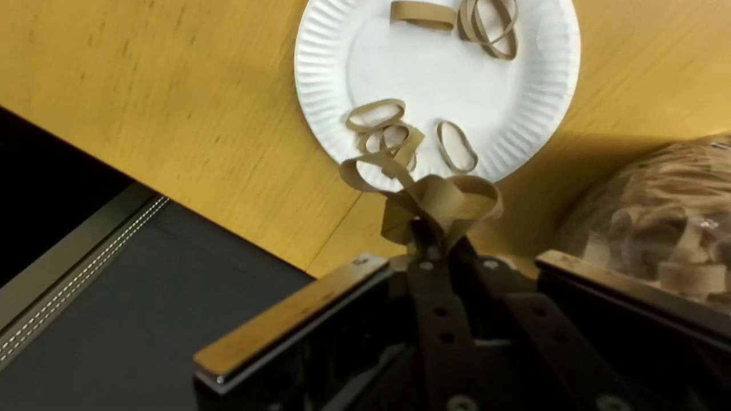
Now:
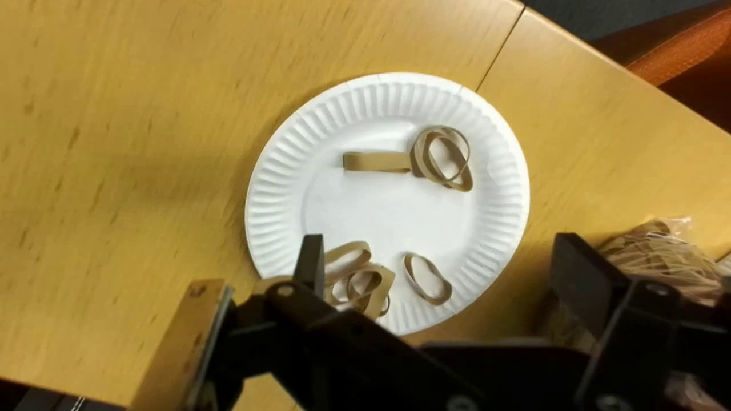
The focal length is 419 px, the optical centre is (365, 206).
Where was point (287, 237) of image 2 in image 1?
[333, 84]
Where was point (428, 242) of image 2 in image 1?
[463, 112]
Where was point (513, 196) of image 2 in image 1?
[559, 74]
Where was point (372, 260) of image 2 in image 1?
[406, 120]
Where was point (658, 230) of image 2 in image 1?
[726, 142]
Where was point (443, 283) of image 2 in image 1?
[471, 156]
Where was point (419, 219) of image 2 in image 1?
[458, 86]
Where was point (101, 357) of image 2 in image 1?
[178, 164]
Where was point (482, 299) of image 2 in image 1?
[509, 180]
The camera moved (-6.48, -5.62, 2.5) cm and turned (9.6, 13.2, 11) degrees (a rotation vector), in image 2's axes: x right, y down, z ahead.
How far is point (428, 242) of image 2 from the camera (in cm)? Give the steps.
Same point in image 1: (463, 112)
Lens distortion: small
Without the rotation = (463, 112) rotated by (-9.6, -13.2, -11) degrees = (352, 178)
Parallax in x = 352 - 428 = -76 px
Pixels from centre = 352 - 365 = -13 px
Depth = (focal length * move right - pixels from centre * move ahead) / parallax = (419 * (-6.48) - (-13) * 2.5) / (-76) = (-2715.12 - (-32.5)) / (-76) = -2682.62 / (-76) = 35.3 cm
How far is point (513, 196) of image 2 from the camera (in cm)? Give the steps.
Same point in image 1: (559, 74)
Lens distortion: small
Without the rotation = (559, 74) rotated by (-9.6, -13.2, -11) degrees = (428, 132)
Parallax in x = 428 - 513 = -85 px
Pixels from centre = 428 - 365 = 63 px
Depth = (focal length * move right - pixels from centre * move ahead) / parallax = (419 * (-6.48) - 63 * 2.5) / (-85) = (-2715.12 - 157.5) / (-85) = -2872.62 / (-85) = 33.8 cm
